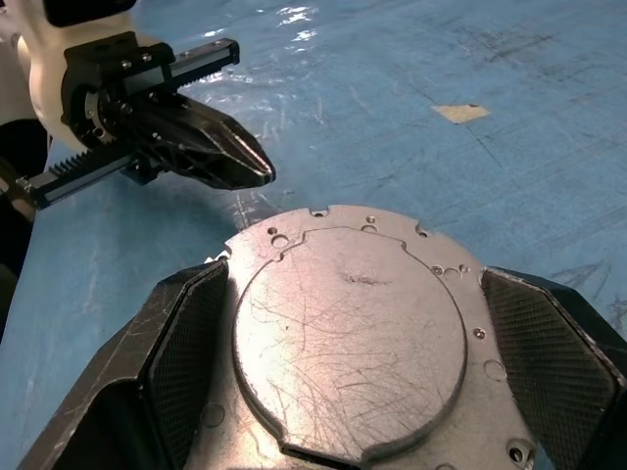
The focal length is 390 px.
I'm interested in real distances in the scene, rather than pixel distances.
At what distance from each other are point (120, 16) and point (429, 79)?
0.639ft

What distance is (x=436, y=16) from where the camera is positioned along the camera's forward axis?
0.339m

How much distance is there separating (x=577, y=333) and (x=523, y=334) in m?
0.014

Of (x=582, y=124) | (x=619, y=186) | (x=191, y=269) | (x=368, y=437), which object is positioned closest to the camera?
(x=368, y=437)

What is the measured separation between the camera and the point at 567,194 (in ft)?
0.556

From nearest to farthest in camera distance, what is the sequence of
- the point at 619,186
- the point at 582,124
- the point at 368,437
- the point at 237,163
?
1. the point at 368,437
2. the point at 237,163
3. the point at 619,186
4. the point at 582,124

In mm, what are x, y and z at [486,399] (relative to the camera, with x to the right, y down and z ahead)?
(36, 33, 78)

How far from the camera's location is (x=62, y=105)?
17.3cm

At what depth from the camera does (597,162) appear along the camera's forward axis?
0.584 ft

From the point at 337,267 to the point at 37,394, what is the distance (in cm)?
15.0

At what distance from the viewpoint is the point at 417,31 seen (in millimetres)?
326

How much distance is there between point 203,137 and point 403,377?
0.114 meters

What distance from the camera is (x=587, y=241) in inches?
6.00

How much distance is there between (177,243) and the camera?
0.204m

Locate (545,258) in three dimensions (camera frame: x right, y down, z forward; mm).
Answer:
(95, 8, 151)

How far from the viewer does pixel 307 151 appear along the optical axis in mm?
235

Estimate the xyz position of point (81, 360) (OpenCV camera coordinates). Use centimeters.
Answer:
(-9.9, 5.4, 16.7)

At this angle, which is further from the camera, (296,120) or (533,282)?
(296,120)

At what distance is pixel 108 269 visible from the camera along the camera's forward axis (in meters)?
0.203

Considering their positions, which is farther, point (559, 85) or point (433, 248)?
point (559, 85)

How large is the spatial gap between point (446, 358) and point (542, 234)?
110 mm

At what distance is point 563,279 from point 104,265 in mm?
215

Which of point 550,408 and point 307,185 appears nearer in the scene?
point 550,408
